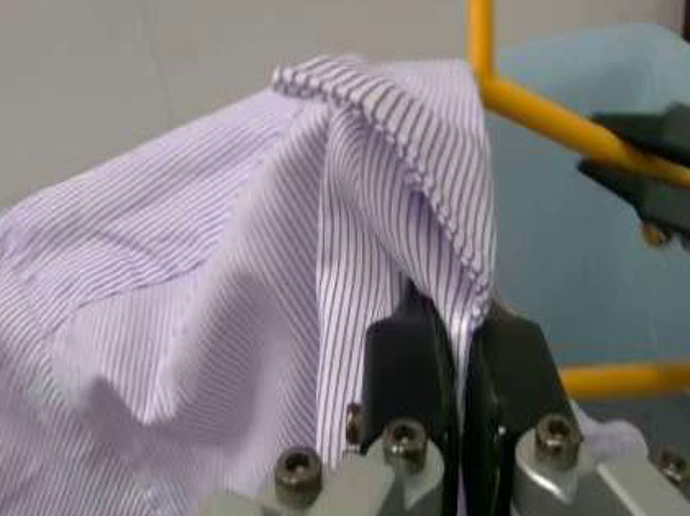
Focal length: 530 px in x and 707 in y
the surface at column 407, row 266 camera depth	13.9 centimeters.
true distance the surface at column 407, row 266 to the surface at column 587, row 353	68.4 centimeters.
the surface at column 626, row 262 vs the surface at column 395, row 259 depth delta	55.8 centimeters.
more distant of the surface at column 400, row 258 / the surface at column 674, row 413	The surface at column 674, row 413.
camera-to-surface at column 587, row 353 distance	72.9 centimeters.
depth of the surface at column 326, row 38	59.5 centimeters.
